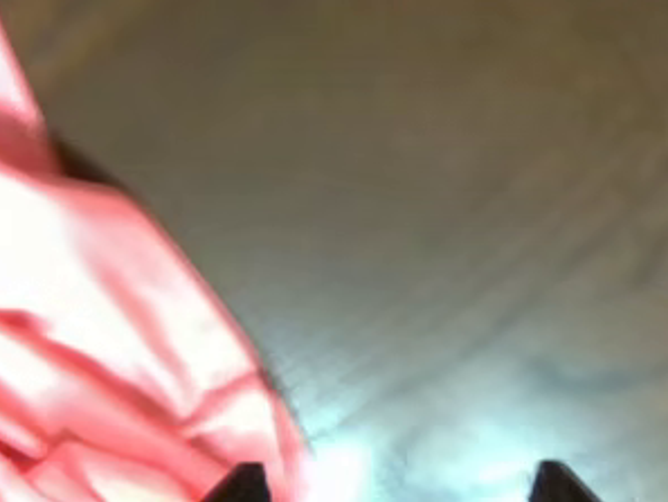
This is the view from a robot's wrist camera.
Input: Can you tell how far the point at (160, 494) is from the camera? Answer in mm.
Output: 288 mm
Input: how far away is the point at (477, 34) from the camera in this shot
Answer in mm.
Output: 245 mm
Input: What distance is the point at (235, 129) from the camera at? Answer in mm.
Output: 254 mm
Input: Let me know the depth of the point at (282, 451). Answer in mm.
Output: 284 mm
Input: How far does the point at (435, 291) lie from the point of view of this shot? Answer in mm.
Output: 267 mm
